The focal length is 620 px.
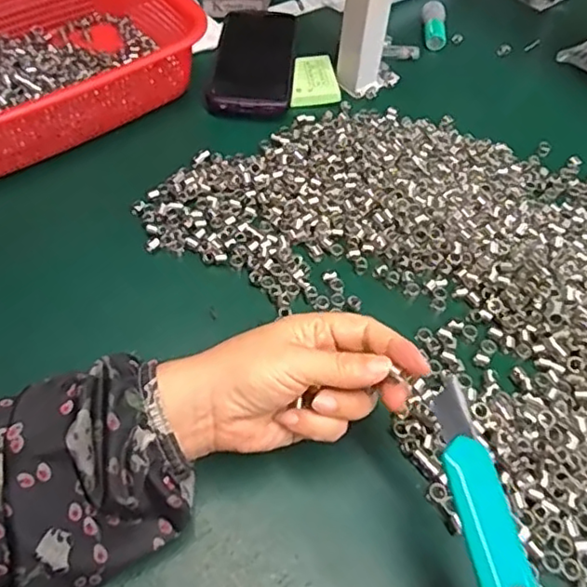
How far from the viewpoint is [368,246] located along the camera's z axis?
47.5 centimetres

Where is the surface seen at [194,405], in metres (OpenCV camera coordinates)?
(-0.051, 0.057, 0.325)

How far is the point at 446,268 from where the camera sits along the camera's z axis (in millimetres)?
466

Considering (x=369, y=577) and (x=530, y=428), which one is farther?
(x=530, y=428)

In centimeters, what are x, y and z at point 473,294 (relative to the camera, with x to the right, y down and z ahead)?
(13.2, -0.1, 45.5)

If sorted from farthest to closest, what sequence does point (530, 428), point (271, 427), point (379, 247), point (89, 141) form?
point (89, 141)
point (379, 247)
point (530, 428)
point (271, 427)

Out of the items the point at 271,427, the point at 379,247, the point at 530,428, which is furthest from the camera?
the point at 379,247

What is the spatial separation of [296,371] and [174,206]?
220mm

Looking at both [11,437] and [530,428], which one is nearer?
[11,437]

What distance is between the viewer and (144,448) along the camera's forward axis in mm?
318

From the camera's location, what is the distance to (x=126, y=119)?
0.54 meters

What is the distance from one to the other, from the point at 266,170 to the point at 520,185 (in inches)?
8.52

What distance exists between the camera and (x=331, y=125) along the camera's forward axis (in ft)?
1.82

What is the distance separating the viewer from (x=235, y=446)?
0.34 meters

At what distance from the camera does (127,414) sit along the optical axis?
31.5 cm

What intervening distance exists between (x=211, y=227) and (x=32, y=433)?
217 mm

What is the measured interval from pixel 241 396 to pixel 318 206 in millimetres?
213

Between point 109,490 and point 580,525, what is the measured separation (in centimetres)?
26.0

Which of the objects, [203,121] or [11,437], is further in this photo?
[203,121]

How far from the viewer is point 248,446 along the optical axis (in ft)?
1.12

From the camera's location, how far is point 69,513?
31.8 cm

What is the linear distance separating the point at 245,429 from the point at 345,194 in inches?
9.14

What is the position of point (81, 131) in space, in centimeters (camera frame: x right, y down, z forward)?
(-18.3, -14.0, 51.5)
